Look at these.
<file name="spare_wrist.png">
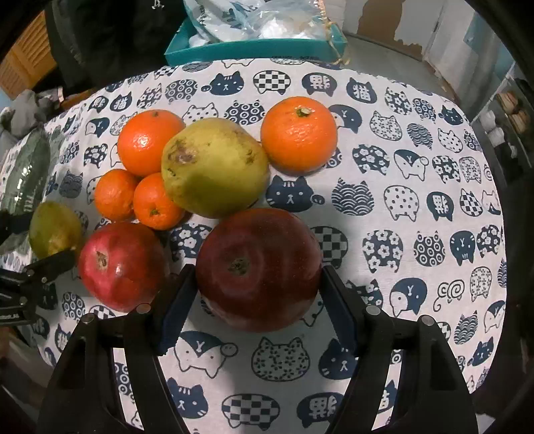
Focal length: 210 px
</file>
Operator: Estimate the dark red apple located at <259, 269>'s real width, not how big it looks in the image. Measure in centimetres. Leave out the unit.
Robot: 6.3
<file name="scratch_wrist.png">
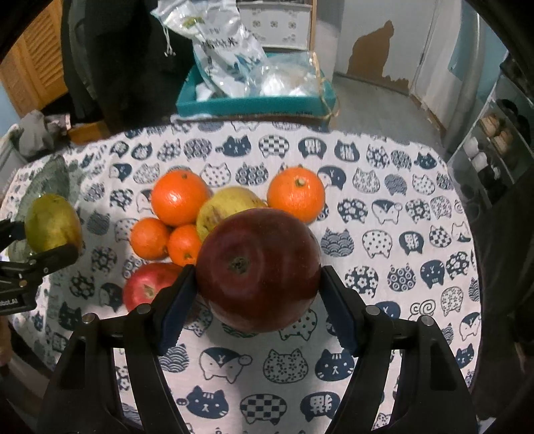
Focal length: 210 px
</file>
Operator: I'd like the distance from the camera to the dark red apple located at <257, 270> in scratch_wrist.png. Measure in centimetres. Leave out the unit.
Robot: 8.6
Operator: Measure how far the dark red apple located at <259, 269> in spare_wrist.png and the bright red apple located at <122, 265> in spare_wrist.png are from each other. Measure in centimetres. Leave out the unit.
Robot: 8.1
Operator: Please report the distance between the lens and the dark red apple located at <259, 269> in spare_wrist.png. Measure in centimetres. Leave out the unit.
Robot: 8.7
